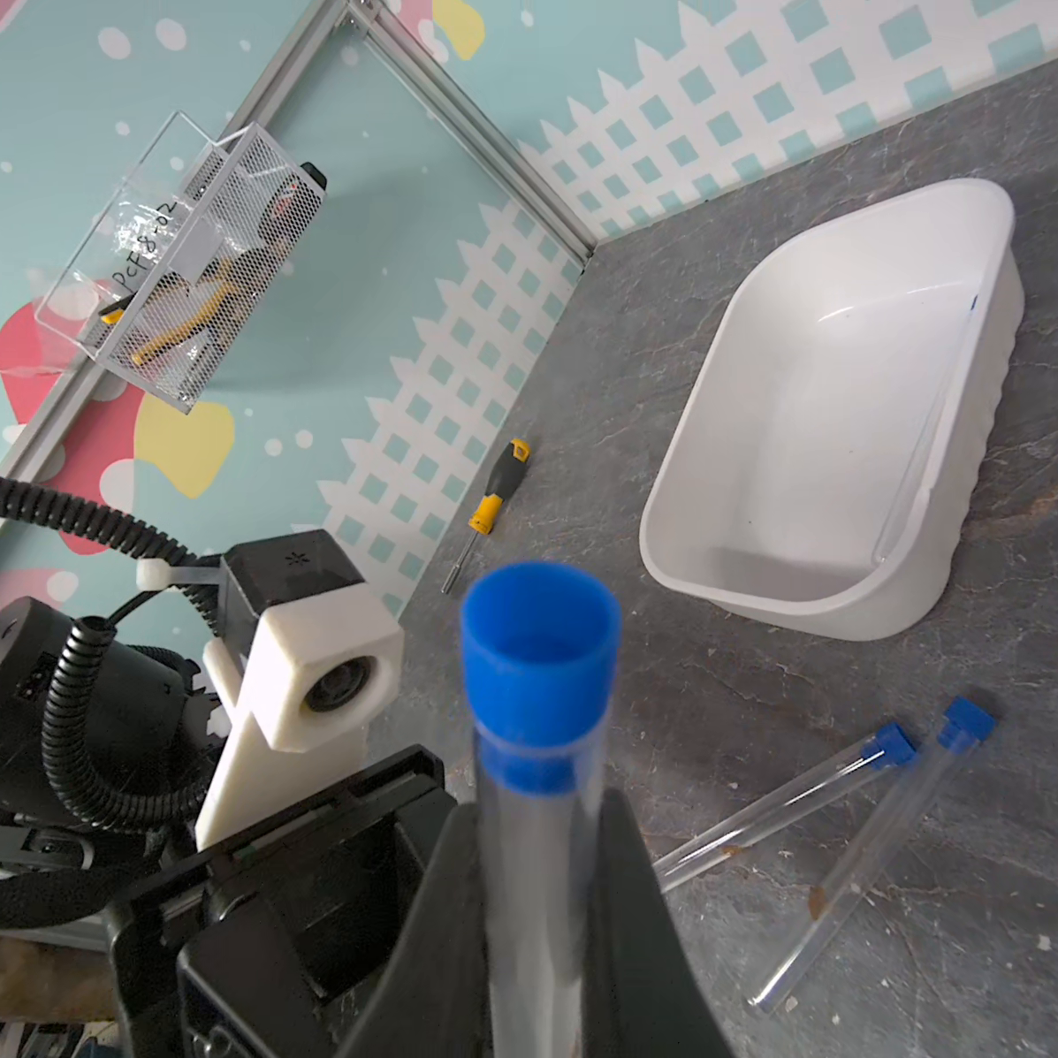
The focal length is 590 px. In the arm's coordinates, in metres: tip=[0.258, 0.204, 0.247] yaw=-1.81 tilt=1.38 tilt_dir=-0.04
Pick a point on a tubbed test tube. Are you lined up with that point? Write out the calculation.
Tubbed test tube: at (913, 795)
Going straight down, the gripper lands at: (1025, 1052)
Error right in the image ≈ 0.001 m
Error up in the image ≈ 0.081 m
Image right, in the arm's axes = (cos(yaw), sin(yaw)) = (cos(-1.81), sin(-1.81)) = (-0.237, -0.972)
Image up, in the arm's axes = (-sin(yaw), cos(yaw)) = (0.972, -0.237)
Move = error right * image right + error up * image up = 0.001 * (-0.237, -0.972) + 0.081 * (0.972, -0.237) = (0.078, -0.020) m
Target = tip + move = (0.258, 0.204) + (0.078, -0.020) = (0.336, 0.184) m
Distance to move = sqrt(0.078^2 + (-0.020)^2) = 0.081 m
Lined up (within 0.02 m)? 0.081 >= 0.02, so no
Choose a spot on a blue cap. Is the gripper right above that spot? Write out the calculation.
Blue cap: at (972, 724)
Going straight down, the gripper lands at: (1025, 1052)
Error right in the image ≈ 0.037 m (measured in the arm's xy plane; from this camera angle, the point appears left of the landing spot)
Error up in the image ≈ 0.094 m
Image right, in the arm's axes = (cos(yaw), sin(yaw)) = (cos(-1.81), sin(-1.81)) = (-0.237, -0.972)
Image up, in the arm's axes = (-sin(yaw), cos(yaw)) = (0.972, -0.237)
Move = error right * image right + error up * image up = 0.037 * (-0.237, -0.972) + 0.094 * (0.972, -0.237) = (0.083, -0.058) m
Target = tip + move = (0.258, 0.204) + (0.083, -0.058) = (0.341, 0.146) m
Distance to move = sqrt(0.083^2 + (-0.058)^2) = 0.101 m
Lined up (within 0.02 m)? 0.101 >= 0.02, so no
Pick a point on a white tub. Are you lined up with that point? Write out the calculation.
White tub: at (807, 507)
Going straight down, the gripper lands at: (1025, 1052)
Error right in the image ≈ 0.014 m (measured in the arm's xy plane; from this camera angle, the point appears left of the landing spot)
Error up in the image ≈ 0.242 m
Image right, in the arm's axes = (cos(yaw), sin(yaw)) = (cos(-1.81), sin(-1.81)) = (-0.237, -0.972)
Image up, in the arm's axes = (-sin(yaw), cos(yaw)) = (0.972, -0.237)
Move = error right * image right + error up * image up = 0.014 * (-0.237, -0.972) + 0.242 * (0.972, -0.237) = (0.232, -0.071) m
Target = tip + move = (0.258, 0.204) + (0.232, -0.071) = (0.490, 0.133) m
Distance to move = sqrt(0.232^2 + (-0.071)^2) = 0.243 m
Lined up (within 0.02 m)? 0.243 >= 0.02, so no
